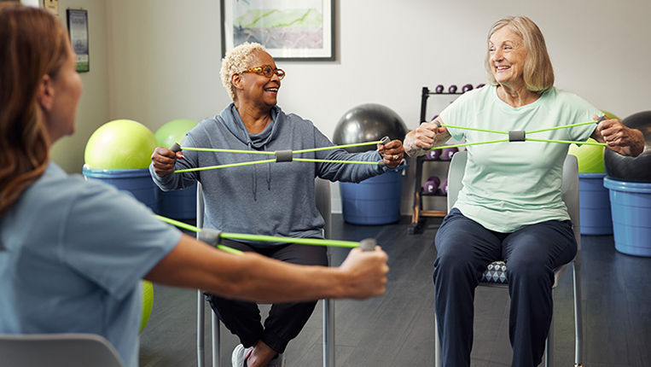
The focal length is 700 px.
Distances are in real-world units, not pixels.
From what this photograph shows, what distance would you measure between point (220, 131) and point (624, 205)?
2.98 m

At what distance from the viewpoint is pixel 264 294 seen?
1.29m

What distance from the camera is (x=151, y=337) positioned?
10.6ft

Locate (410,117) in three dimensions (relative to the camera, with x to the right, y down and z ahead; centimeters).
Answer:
(71, -55, 584)

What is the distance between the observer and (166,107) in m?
6.30

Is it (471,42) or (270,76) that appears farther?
(471,42)

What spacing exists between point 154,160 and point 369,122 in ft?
9.55

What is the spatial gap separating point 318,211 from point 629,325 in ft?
5.45

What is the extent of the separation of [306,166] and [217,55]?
3.78m

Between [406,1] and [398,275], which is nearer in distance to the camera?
[398,275]

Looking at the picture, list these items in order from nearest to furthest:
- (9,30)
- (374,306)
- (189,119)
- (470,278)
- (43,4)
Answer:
(9,30)
(470,278)
(374,306)
(43,4)
(189,119)

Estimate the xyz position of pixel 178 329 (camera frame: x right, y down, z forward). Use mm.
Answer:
(-701, 695, 3348)

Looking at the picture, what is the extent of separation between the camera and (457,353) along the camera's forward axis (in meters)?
2.29

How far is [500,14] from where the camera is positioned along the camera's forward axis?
18.3 ft

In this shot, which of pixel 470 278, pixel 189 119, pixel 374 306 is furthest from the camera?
pixel 189 119

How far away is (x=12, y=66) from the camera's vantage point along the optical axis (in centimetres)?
112

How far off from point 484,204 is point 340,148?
0.59m

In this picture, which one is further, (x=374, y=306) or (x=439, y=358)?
(x=374, y=306)

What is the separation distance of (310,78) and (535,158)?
3.65m

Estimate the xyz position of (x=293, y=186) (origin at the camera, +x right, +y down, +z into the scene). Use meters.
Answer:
(-0.12, 0.01, 2.59)

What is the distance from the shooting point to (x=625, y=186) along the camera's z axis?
443 cm

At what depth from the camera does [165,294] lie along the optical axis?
3.92 metres

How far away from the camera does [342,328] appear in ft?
11.0
